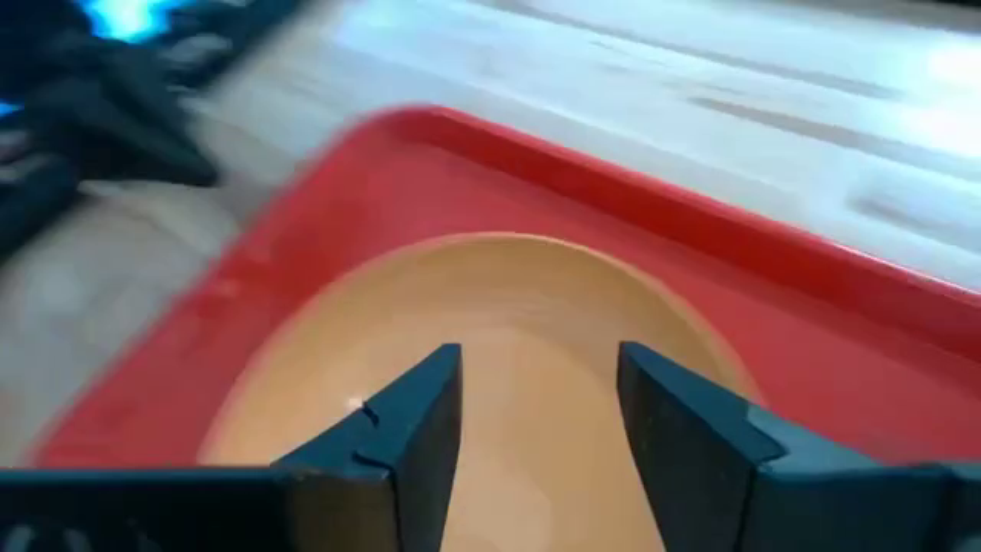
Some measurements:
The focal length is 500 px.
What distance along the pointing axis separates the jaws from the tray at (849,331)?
0.114 m

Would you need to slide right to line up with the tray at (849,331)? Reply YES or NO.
YES

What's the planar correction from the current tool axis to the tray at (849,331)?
0.154 m to the right; 0.050 m down

